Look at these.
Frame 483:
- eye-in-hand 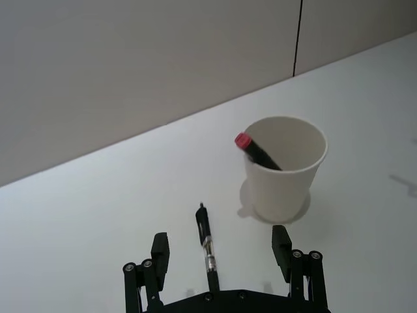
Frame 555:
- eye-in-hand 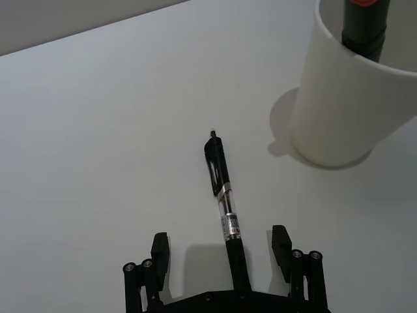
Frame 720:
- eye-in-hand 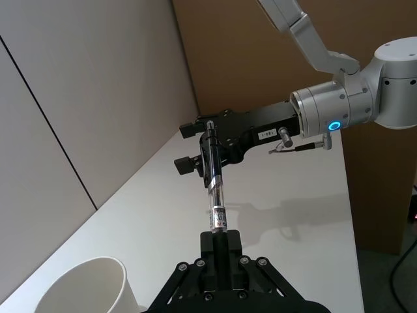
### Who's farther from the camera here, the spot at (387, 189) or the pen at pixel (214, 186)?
The spot at (387, 189).

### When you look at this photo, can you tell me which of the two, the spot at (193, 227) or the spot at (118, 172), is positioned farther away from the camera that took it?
The spot at (118, 172).

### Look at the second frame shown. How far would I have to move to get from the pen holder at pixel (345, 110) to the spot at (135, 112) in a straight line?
Around 7.0 in.

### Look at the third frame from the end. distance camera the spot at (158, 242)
Around 6.7 in.

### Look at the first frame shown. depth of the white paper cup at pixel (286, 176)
Around 9.4 in.

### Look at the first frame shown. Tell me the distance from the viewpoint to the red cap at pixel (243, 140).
Around 8.7 in.

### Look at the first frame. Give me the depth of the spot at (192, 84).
Around 18.5 in.

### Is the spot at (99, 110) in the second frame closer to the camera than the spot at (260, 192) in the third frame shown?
Yes.

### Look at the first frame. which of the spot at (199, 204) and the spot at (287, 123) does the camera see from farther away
The spot at (199, 204).

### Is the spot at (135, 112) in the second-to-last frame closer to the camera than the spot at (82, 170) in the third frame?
Yes.

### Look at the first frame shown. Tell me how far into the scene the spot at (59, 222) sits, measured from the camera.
Around 14.0 in.

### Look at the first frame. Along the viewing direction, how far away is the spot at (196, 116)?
Around 19.5 in.

